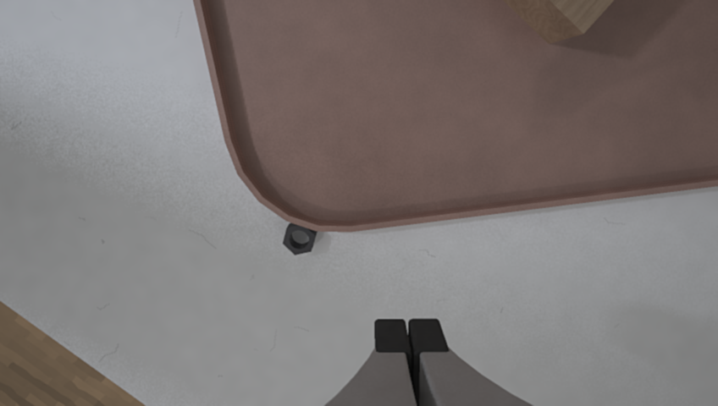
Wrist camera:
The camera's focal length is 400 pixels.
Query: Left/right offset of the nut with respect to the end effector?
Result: 5.0cm left
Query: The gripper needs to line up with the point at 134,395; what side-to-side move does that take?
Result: 15.8cm left
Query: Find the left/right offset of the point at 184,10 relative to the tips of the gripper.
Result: 10.0cm left
